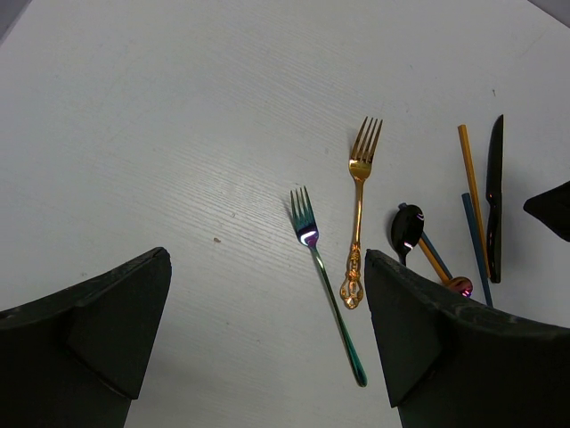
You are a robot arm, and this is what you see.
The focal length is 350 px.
Question: Please say whether the forks at column 358, row 215 lies to the right of the robot's hand.
Answer: Yep

Question: Distance the end effector must still advance to draw even with the forks at column 358, row 215?
Answer: Roughly 6.3 in

